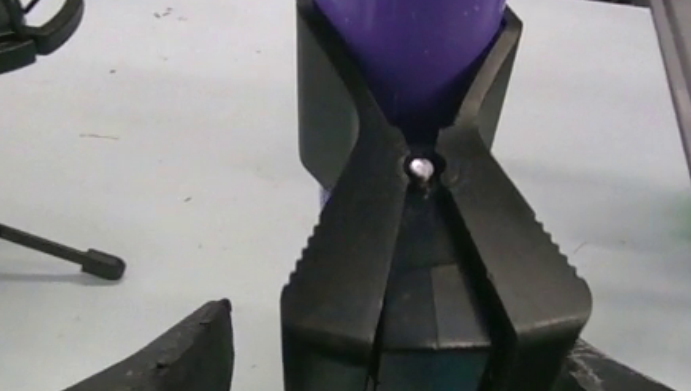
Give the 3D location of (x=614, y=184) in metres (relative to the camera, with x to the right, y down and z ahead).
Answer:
(0.176, -0.007, 0.439)

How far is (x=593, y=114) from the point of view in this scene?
0.486 metres

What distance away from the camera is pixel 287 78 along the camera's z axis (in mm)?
500

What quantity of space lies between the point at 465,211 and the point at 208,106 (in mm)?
405

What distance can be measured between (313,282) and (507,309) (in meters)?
0.024

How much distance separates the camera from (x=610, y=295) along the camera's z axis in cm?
37.9

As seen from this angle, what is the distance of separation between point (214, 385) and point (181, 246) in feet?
0.888

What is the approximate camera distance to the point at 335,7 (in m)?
0.111

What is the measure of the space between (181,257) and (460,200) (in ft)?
1.034

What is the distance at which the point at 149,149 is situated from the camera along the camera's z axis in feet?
1.462

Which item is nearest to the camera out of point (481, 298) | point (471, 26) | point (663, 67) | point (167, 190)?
point (481, 298)

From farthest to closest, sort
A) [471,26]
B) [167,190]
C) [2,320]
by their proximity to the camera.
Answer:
[167,190], [2,320], [471,26]

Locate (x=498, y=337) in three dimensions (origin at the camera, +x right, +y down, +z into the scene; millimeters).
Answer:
(19, 17, 82)

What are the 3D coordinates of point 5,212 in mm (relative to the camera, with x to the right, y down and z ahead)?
(-198, 11, 405)

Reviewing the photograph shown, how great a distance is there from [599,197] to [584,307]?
0.374m

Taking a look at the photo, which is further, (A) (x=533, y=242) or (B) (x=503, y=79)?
(B) (x=503, y=79)

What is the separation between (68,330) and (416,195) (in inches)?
12.00

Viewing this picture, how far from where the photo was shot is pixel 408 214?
0.311 ft

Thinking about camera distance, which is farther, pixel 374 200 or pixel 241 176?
pixel 241 176

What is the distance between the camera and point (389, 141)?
3.97 inches

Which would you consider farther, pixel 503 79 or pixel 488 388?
pixel 503 79

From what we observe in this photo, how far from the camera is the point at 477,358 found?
0.271ft

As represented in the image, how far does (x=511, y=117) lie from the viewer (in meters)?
0.480
